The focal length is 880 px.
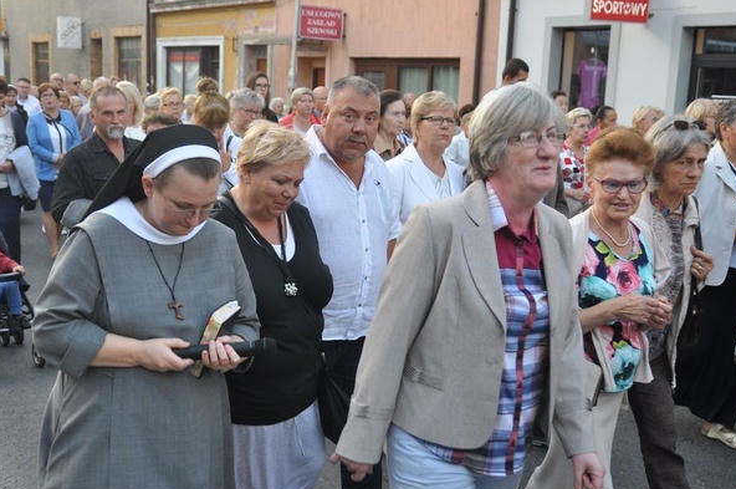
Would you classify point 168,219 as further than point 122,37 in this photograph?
No

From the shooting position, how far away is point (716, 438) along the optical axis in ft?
18.7

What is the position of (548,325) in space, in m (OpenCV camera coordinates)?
(0.57, 0.25, 2.77)

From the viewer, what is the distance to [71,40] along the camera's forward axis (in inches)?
1306

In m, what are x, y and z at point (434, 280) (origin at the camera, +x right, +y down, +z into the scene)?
(0.20, 0.11, 2.68)

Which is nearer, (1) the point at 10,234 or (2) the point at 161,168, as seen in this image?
(2) the point at 161,168

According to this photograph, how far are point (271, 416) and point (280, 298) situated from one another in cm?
45

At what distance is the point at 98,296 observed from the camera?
8.90ft

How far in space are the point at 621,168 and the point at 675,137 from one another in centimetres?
77

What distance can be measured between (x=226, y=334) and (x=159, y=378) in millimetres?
278

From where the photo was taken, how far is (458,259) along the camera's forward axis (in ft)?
8.66

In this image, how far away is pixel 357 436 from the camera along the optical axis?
8.69 feet

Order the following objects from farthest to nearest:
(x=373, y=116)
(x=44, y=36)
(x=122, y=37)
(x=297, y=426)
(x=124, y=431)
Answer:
(x=44, y=36)
(x=122, y=37)
(x=373, y=116)
(x=297, y=426)
(x=124, y=431)

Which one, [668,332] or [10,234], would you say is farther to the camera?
[10,234]

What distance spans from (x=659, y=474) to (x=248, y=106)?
510cm

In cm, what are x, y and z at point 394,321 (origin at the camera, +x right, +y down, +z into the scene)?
(8, 23, 266)

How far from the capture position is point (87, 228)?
2711 millimetres

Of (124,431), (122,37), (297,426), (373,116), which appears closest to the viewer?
(124,431)

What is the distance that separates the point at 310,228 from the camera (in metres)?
3.63

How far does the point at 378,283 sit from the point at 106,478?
1.70 m

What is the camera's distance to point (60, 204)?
504 cm

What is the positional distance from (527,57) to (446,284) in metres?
14.4

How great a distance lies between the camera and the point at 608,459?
12.1ft
